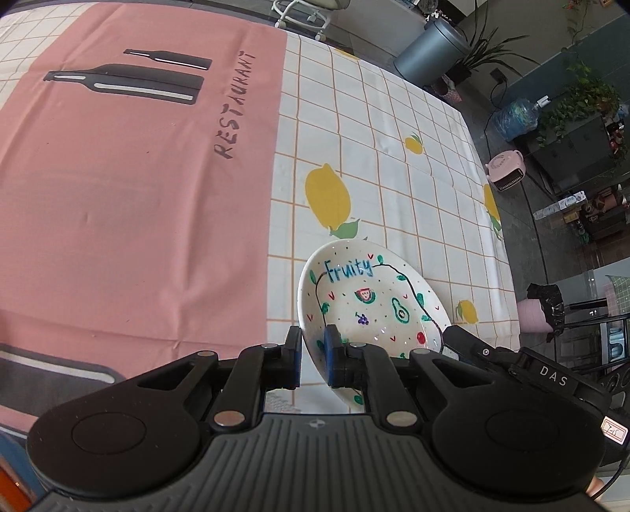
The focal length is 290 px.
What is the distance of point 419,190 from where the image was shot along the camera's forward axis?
1.107 feet

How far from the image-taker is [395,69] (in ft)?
4.223

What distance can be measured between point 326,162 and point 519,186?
2.125 m

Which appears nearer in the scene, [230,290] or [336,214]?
[230,290]

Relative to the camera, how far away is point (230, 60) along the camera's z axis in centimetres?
25.5

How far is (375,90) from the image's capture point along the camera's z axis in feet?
1.198

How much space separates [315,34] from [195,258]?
131.9 centimetres

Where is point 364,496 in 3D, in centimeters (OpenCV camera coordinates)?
(0.8, 4.0, 3.8)

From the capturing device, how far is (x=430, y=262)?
31.0 centimetres

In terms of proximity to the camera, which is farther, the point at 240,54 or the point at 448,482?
the point at 240,54

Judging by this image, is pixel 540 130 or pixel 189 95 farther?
pixel 540 130

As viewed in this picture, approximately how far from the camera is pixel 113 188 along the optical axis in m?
0.172

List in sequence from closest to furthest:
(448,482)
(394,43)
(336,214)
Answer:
(448,482)
(336,214)
(394,43)

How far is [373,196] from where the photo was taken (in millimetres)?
294

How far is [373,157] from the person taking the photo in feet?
1.018

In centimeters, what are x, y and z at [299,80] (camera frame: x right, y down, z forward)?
(-2.0, -21.0, 29.4)

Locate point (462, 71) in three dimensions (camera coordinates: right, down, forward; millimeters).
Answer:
(914, -1197, 1387)

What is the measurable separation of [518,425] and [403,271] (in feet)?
0.581

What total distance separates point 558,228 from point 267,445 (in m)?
3.273

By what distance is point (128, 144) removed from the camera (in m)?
0.183

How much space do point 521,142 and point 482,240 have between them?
2.461 m

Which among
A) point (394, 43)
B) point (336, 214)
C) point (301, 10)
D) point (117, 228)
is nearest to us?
point (117, 228)

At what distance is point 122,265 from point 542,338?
1.913 meters
